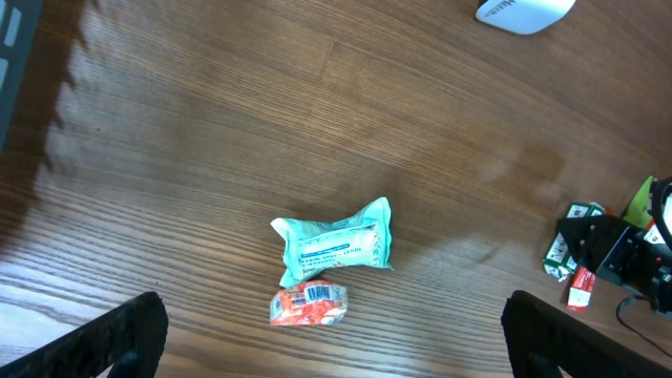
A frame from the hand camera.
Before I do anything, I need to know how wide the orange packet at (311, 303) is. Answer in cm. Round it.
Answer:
4cm
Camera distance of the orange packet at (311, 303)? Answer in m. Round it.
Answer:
0.33m
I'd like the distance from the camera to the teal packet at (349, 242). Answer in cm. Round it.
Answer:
34cm
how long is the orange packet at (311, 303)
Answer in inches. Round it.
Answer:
3in
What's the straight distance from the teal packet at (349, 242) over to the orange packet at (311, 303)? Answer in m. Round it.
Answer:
0.07m
